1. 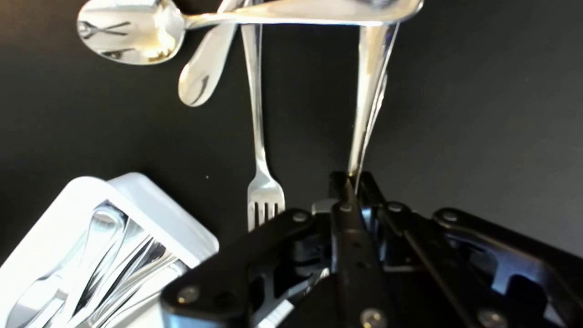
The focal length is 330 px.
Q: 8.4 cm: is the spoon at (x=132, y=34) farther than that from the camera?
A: Yep
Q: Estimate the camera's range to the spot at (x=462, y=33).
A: Roughly 16.3 cm.
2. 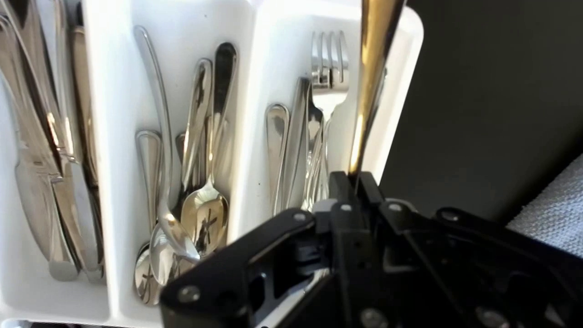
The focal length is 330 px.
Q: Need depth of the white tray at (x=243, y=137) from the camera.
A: 23.0 cm from the camera.
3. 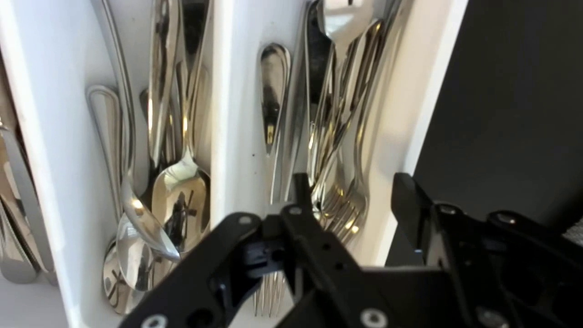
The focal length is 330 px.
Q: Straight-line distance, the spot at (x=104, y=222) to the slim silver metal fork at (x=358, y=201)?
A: I'd say 16.9 cm.
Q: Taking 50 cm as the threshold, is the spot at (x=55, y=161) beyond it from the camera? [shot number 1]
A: Nope
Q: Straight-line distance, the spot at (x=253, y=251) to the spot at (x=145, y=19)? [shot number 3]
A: Straight line: 13.9 cm.
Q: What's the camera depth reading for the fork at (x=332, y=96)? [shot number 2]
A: 23.9 cm.
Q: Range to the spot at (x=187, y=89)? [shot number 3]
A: Close to 18.6 cm.
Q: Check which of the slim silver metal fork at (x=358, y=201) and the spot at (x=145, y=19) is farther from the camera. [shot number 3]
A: The slim silver metal fork at (x=358, y=201) is further away.
